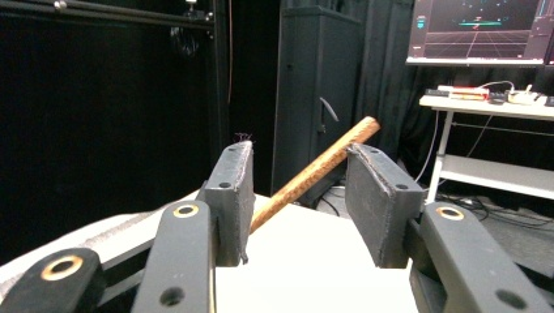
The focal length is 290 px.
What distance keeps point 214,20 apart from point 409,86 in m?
1.258

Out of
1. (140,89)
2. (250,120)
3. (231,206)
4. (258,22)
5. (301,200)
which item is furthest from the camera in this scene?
(301,200)

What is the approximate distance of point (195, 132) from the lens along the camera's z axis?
1.414 metres

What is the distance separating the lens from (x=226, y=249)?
7.9 centimetres

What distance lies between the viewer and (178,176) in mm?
1376

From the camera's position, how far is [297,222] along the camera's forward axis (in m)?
0.545

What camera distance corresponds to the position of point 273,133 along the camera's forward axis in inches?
58.98

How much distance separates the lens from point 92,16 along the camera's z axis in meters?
0.894

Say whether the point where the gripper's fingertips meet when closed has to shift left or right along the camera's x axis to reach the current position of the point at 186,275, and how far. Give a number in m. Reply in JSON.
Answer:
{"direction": "left", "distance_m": 0.025}

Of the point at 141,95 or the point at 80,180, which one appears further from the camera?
the point at 141,95

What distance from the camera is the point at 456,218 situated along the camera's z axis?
0.068 m

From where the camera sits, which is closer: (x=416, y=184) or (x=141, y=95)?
(x=416, y=184)

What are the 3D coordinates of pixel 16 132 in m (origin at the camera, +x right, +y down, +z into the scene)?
(-0.759, -0.071, 0.823)

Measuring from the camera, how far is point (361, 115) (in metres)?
2.028

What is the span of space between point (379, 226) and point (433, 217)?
0.053 ft

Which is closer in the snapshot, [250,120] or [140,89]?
[140,89]

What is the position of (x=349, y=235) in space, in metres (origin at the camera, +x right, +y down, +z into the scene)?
(0.131, 0.141, 0.506)

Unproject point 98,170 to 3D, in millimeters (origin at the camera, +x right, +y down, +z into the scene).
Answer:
(-653, 51, 1039)

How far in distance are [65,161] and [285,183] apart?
1.096m

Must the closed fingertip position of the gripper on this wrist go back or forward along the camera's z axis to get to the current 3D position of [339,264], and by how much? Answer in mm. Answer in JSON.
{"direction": "forward", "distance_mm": 324}

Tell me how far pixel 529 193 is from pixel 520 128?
356 millimetres

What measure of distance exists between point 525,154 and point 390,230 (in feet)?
6.631

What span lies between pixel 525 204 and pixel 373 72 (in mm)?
1247

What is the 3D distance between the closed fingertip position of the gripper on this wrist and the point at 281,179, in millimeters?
1619

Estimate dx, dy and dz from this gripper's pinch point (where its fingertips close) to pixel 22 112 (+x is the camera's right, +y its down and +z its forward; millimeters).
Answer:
(-752, -135, 715)

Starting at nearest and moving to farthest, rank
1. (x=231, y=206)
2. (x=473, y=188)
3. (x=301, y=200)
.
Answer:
(x=231, y=206), (x=301, y=200), (x=473, y=188)

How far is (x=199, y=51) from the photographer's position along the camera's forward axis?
1329mm
